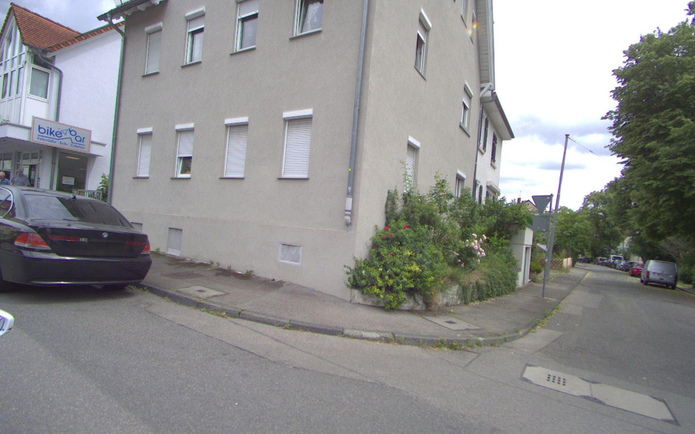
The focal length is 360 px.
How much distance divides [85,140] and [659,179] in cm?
2880

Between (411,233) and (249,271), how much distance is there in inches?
145

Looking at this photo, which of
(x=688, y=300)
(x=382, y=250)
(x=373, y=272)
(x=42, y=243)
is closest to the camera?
(x=42, y=243)

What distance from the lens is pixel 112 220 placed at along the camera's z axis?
570 centimetres

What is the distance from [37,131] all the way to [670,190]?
30473 millimetres

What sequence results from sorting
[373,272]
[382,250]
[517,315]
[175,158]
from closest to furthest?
[373,272]
[382,250]
[517,315]
[175,158]

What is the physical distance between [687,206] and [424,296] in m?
23.6

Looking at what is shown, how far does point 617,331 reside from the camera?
809 centimetres

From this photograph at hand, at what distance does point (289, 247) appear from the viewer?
24.6ft

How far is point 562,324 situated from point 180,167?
10.5 m

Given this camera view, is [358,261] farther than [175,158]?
No

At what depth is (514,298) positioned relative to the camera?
11391mm

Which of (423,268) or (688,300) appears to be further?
(688,300)

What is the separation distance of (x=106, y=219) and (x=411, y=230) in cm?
542

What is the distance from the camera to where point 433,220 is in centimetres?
789

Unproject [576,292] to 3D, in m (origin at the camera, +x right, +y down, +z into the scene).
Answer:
(10.61, 2.94, 16.64)

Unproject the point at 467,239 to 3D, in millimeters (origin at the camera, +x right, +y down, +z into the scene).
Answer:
(3202, 333, 9664)

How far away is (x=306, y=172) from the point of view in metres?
7.45

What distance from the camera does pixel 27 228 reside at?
4.66 meters

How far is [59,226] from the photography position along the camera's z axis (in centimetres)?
477

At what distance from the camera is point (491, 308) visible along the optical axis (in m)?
8.75

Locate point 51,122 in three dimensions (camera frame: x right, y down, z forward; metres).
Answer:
(-11.34, -3.85, 13.64)

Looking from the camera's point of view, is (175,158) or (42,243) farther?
(175,158)
